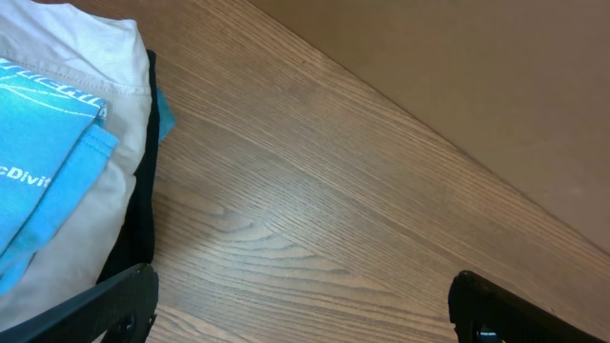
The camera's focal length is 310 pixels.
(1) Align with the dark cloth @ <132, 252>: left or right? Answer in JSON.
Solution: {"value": "left"}
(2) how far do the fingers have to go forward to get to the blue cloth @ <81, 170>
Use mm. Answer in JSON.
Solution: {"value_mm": 119}
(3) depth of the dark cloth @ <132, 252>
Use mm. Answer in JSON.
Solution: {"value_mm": 282}
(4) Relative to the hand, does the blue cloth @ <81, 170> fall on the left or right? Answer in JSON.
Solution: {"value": "left"}
